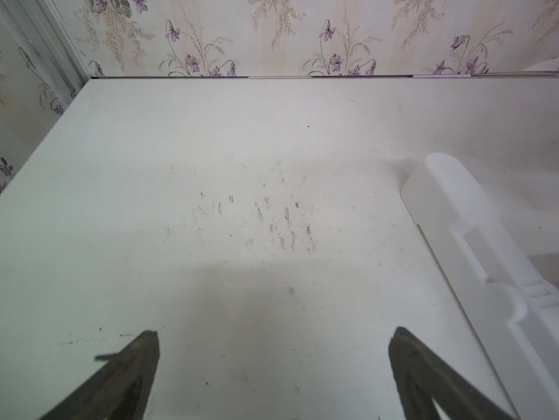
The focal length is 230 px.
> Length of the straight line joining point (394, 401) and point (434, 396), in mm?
95 mm
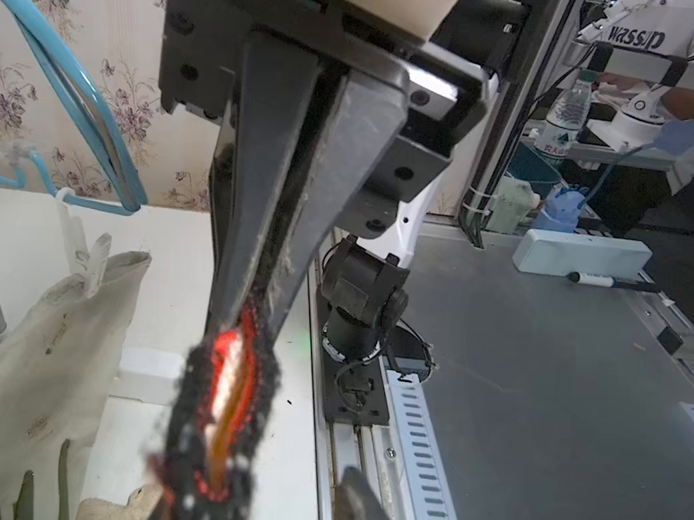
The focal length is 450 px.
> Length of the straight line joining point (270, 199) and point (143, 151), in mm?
728 mm
